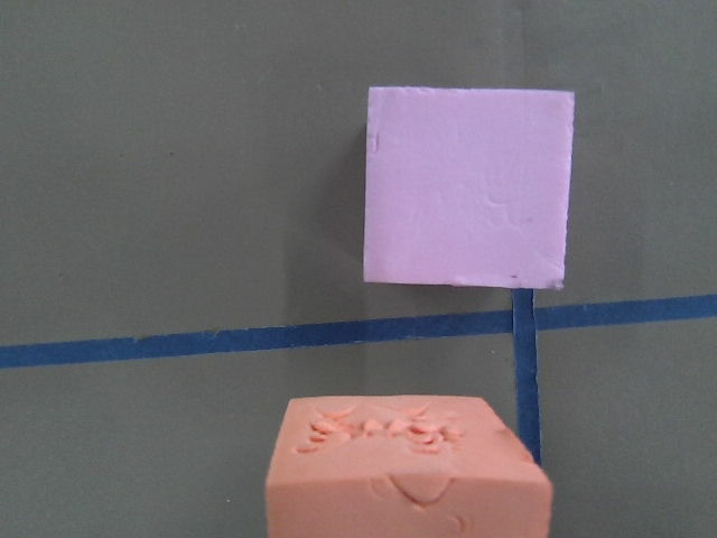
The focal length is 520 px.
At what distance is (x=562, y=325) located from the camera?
22.4cm

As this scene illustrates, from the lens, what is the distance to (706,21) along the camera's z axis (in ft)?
0.692

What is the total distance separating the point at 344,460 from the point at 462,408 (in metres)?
0.043

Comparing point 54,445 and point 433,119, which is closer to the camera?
point 433,119

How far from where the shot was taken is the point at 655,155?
0.217 meters

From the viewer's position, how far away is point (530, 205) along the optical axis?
16.0 cm

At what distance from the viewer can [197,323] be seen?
224mm

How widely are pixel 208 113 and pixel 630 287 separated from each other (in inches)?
7.57

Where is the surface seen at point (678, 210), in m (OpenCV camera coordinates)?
(0.135, -0.026, 0.219)

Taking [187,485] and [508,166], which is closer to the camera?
[508,166]

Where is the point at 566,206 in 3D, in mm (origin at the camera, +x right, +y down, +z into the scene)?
(64, -20, 160)

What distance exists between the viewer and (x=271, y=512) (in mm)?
116

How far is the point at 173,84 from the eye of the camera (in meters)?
0.215

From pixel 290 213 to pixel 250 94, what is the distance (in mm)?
51

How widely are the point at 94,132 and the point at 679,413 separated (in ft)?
0.912

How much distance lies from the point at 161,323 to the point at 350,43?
14.2 centimetres

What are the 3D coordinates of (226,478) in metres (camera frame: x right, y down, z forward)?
(-0.058, 0.092, 0.231)

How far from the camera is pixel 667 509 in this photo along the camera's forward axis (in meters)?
0.231

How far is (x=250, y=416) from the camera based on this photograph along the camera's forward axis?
0.228 metres

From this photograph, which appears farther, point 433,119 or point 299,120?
point 299,120

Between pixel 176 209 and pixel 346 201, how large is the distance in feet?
0.236
